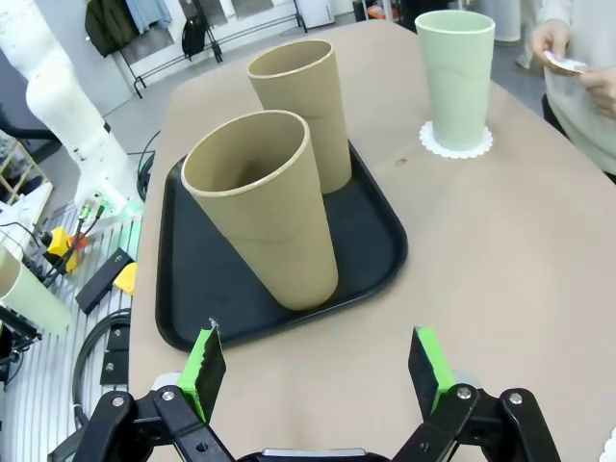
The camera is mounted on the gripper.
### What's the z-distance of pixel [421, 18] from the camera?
31.7 cm

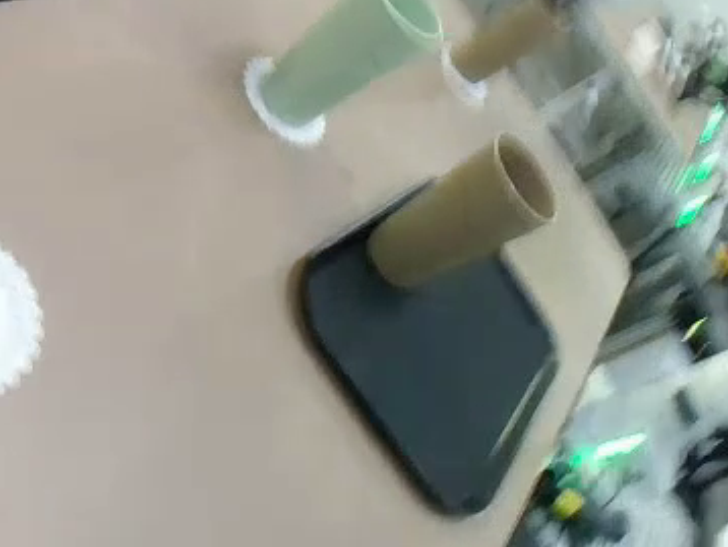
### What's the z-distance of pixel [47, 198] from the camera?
45.3 cm

